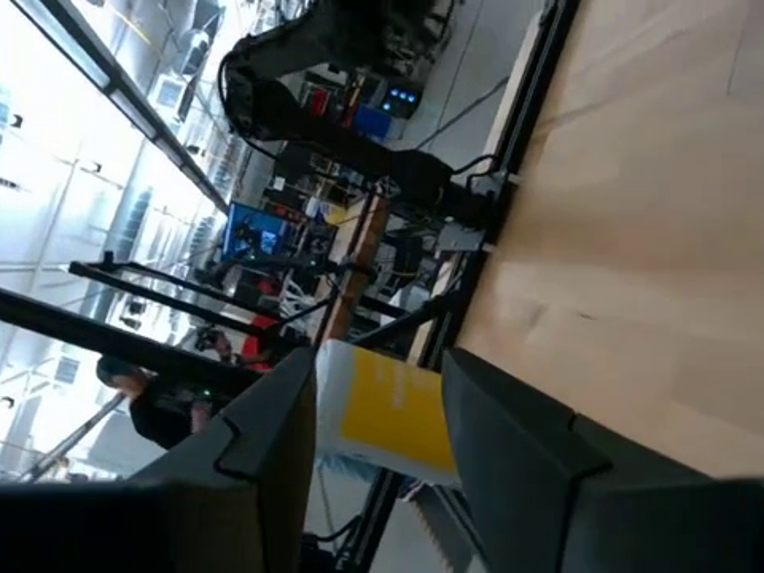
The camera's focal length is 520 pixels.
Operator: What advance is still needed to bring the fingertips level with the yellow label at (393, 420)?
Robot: The yellow label at (393, 420) is 308 mm ahead.
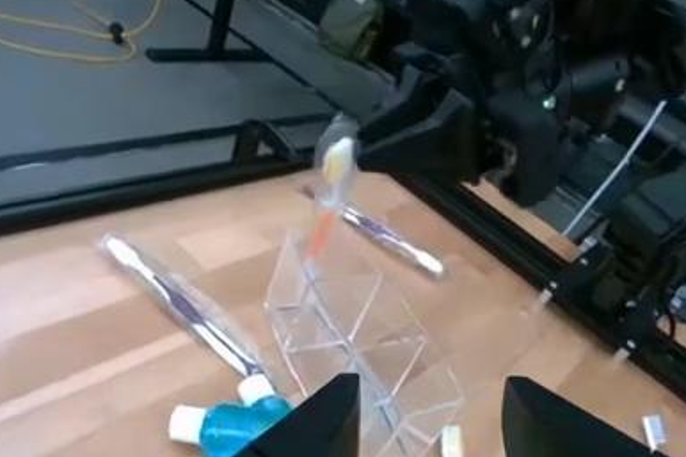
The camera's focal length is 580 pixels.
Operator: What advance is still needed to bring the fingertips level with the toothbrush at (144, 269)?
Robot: The toothbrush at (144, 269) is 353 mm ahead.
